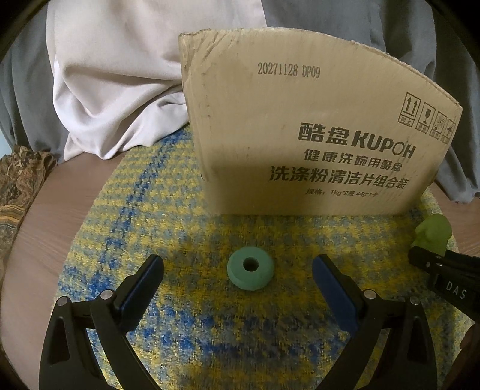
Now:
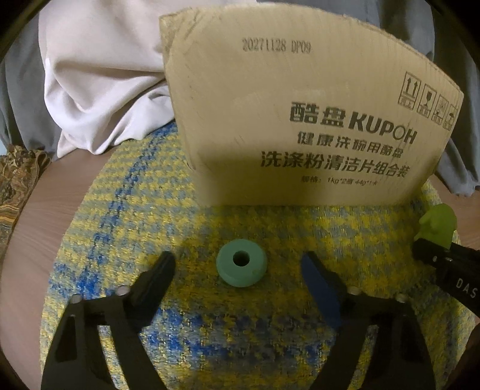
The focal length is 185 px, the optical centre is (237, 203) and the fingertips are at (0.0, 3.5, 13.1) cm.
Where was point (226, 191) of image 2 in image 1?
[236, 201]
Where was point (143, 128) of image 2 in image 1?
[152, 135]
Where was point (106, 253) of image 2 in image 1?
[118, 257]
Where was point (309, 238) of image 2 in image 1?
[312, 245]
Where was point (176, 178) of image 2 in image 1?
[187, 186]
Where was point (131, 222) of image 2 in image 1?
[143, 228]
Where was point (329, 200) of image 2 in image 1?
[332, 210]
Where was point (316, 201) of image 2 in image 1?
[320, 211]
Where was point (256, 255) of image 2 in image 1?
[264, 261]
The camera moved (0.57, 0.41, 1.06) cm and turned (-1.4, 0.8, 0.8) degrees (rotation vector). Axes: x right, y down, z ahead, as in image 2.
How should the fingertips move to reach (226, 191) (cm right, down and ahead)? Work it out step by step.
Same point in image 1: (236, 201)
Lens distortion: small
Without the rotation = (236, 201) rotated by (1.4, -0.8, -0.8) degrees = (233, 197)
Parallax in x = 233 - 226 = 7 px, too small to triangulate
Depth by eye ~ 14.6 cm
Right of the camera = (x - centre x) * depth / focal length = (226 - 237) * 14.6 / 185 = -0.9 cm
Down from the camera = (y - centre y) * depth / focal length = (191 - 203) * 14.6 / 185 = -0.9 cm
Offset = (right, down, depth) - fingertips = (-0.9, -0.9, 14.6) - (0.0, 3.5, 13.1) = (-0.9, -4.4, 1.5) cm
Is that point where the fingertips would close? no
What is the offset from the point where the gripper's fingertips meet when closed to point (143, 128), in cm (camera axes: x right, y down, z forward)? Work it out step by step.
Same point in image 1: (152, 135)
Lens distortion: too large to triangulate
Depth by eye ~ 26.6 cm
Right of the camera ~ -15.9 cm
Down from the camera ~ -12.7 cm
Offset = (right, down, depth) - fingertips = (-15.9, -12.7, 26.6) - (0.0, 3.5, 13.1) = (-15.9, -16.2, 13.5) cm
Is that point where the fingertips would close? no
